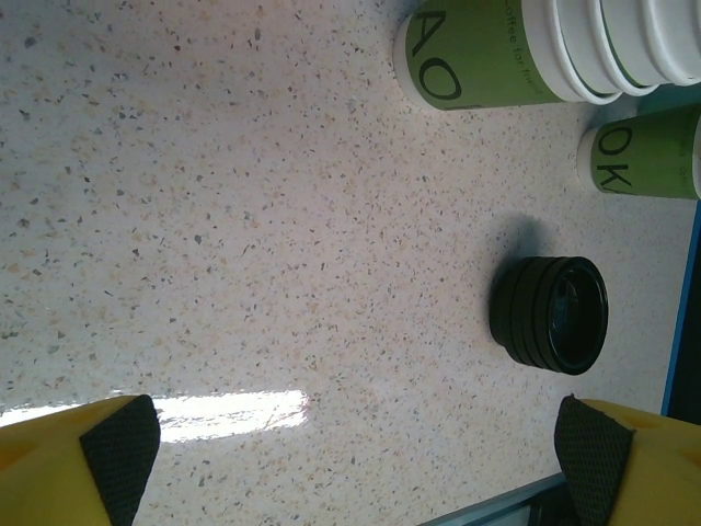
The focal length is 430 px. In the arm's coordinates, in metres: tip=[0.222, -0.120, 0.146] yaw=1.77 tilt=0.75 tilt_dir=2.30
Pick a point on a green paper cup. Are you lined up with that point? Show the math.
Green paper cup: pixel (646, 153)
Where the gripper would land, going straight down: (177, 308)
Error right in the image ≈ 0.365 m
Error up in the image ≈ 0.093 m
Image right, in the arm's axes = (cos(yaw), sin(yaw)) = (cos(1.77), sin(1.77)) = (-0.198, 0.980)
Image up, in the arm's axes = (-sin(yaw), cos(yaw)) = (-0.980, -0.198)
Move = error right × image right + error up × image up = 0.365 × (-0.198, 0.980) + 0.093 × (-0.980, -0.198) = (-0.163, 0.339) m
New position = tip + move = (0.222, -0.120) + (-0.163, 0.339) = (0.059, 0.219) m
Distance to move = √((-0.163)² + 0.339²) = 0.376 m
Lined up (within 0.02 m)? 0.376 ≥ 0.02, so no
